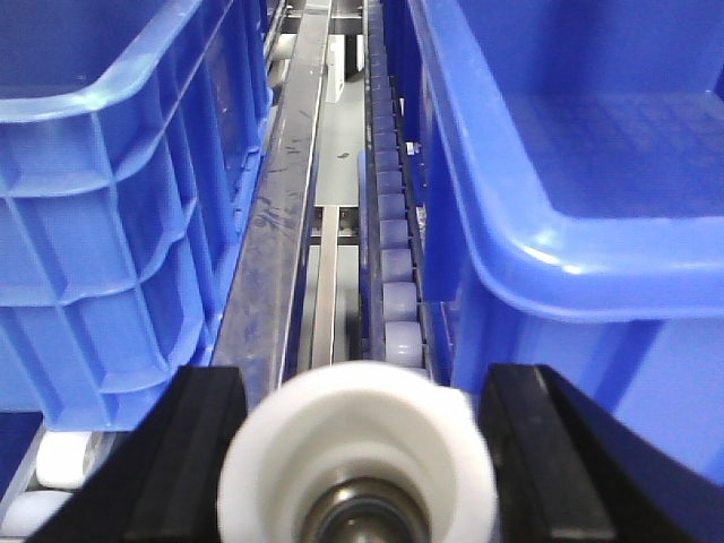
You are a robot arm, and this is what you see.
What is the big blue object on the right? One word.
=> Crate
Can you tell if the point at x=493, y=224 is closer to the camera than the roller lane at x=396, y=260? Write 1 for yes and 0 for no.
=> 1
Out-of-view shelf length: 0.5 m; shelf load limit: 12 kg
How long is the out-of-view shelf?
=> The out-of-view shelf is 0.5 m long.
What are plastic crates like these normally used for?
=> They are normally used for storing and carrying items.
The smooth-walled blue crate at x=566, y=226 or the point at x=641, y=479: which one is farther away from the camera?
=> smooth-walled blue crate at x=566, y=226
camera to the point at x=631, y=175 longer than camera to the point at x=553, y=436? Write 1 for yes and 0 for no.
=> 1
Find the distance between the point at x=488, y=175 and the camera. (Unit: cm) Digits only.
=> 15.3
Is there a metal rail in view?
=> Yes, there is a metal rail in view.
